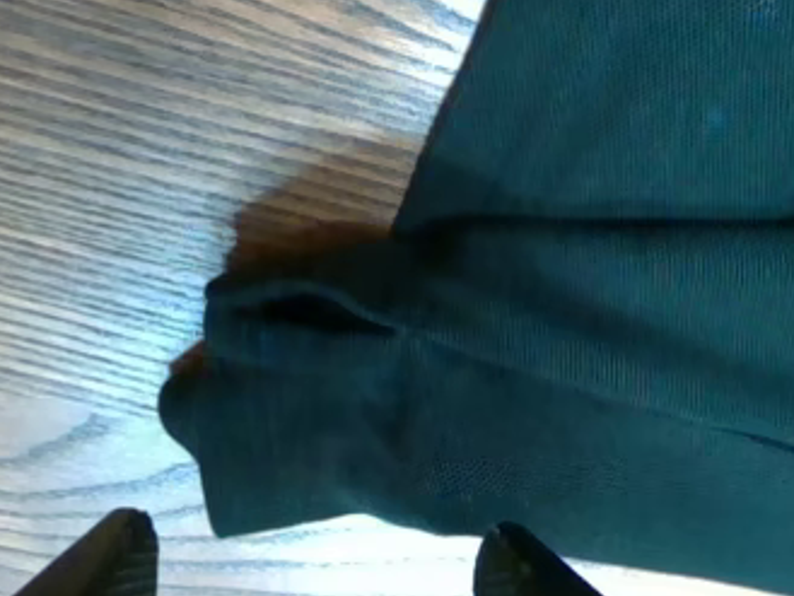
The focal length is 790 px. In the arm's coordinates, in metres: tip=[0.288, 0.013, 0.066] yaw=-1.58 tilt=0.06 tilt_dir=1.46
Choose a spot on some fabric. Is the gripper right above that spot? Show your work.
Fabric: pixel (701, 341)
Going straight down, the gripper lands at: (336, 316)
Error right in the image ≈ 0.070 m
Error up in the image ≈ -0.004 m
Image right, in the arm's axes = (cos(yaw), sin(yaw)) = (cos(-1.58), sin(-1.58)) = (-0.009, -1.000)
Image up, in the arm's axes = (-sin(yaw), cos(yaw)) = (1.000, -0.009)
Move = error right × image right + error up × image up = 0.070 × (-0.009, -1.000) + (-0.004) × (1.000, -0.009) = (-0.005, -0.070) m
New position = tip + move = (0.288, 0.013) + (-0.005, -0.070) = (0.283, -0.057) m
Length of the move = √((-0.005)² + (-0.070)²) = 0.070 m
Lined up (within 0.02 m)? 0.070 ≥ 0.02, so no
